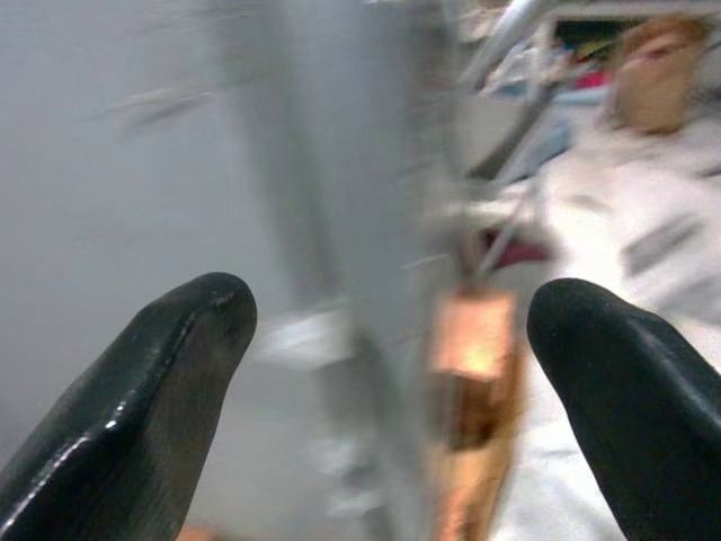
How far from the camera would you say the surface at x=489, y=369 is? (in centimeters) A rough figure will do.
78
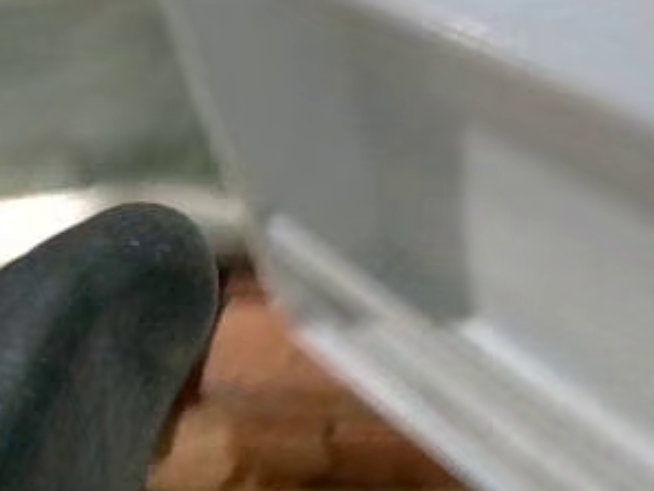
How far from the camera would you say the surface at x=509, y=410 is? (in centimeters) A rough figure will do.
54
